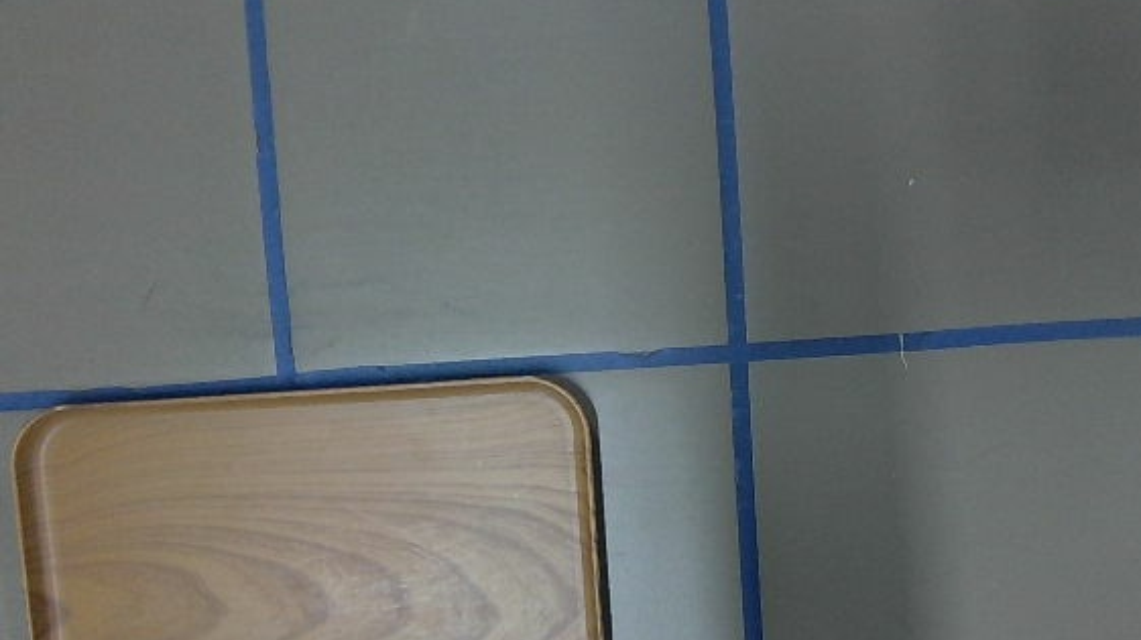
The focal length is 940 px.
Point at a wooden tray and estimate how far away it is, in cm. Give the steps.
Pixel: (259, 561)
Edge pixels: (31, 613), (600, 578)
Apparent size = sqrt((600 - 31)^2 + (613 - 578)^2) = 570 px
Real size ≈ 31.1 cm
Depth = focal length * real size / apparent size = 940 * 31.1 / 570 = 51.3 cm
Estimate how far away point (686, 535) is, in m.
0.511
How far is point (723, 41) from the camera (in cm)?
49.5
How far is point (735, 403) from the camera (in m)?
0.506
